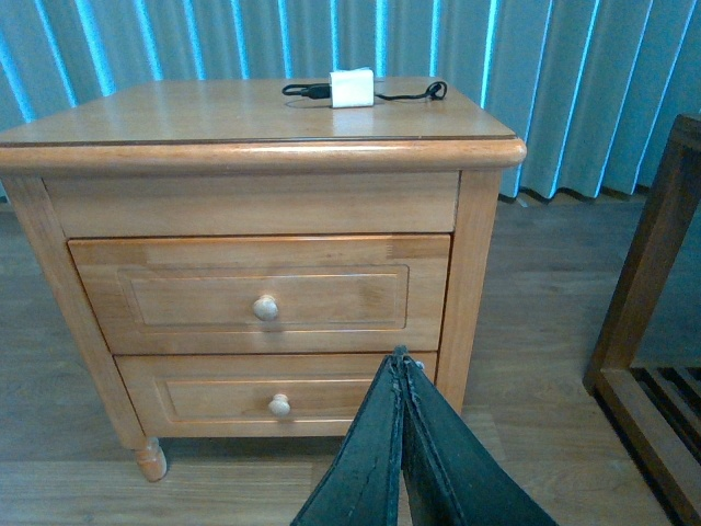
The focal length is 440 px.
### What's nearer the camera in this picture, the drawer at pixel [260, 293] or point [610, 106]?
In the comparison between the drawer at pixel [260, 293] and point [610, 106], the closer to the camera is the drawer at pixel [260, 293].

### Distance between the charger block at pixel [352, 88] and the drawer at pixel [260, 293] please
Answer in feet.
Measured point to point, the charger block at pixel [352, 88] and the drawer at pixel [260, 293] are 0.8 ft apart.

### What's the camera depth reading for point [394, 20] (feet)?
The distance from the camera to point [394, 20] comes out to 4.1 ft.

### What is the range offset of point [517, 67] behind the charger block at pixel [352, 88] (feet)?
Point [517, 67] is more remote from the camera than the charger block at pixel [352, 88] by 2.7 ft.

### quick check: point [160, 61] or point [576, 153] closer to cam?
Looking at point [160, 61] and point [576, 153], what sits nearer the lens is point [160, 61].

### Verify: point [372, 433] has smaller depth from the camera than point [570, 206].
yes

